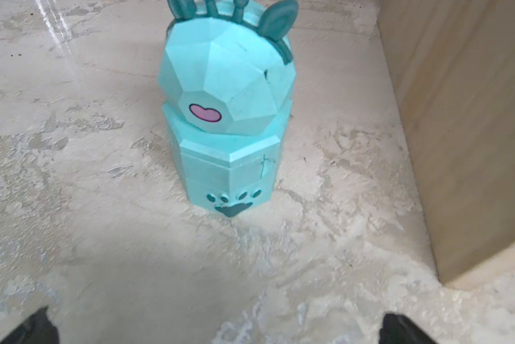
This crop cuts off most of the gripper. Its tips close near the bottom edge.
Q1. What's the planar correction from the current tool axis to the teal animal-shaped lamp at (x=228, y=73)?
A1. 0.003 metres right, 0.051 metres up

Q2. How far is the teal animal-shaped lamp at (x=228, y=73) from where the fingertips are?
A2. approx. 0.079 metres

